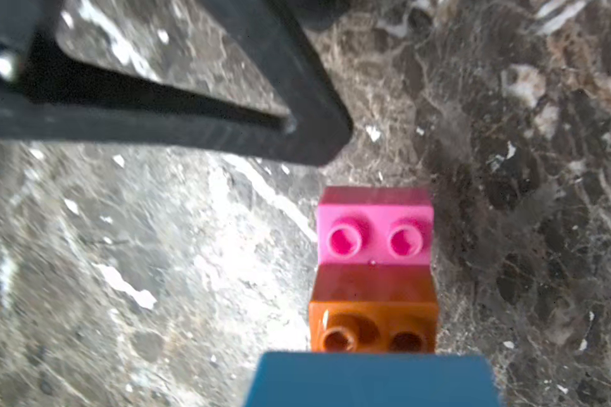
The real-world width of the pink brick is close to 20 millimeters.
In the real world, the longest dimension of the pink brick is about 31 millimeters.
The image puts the pink brick at a depth of 115 millimeters.
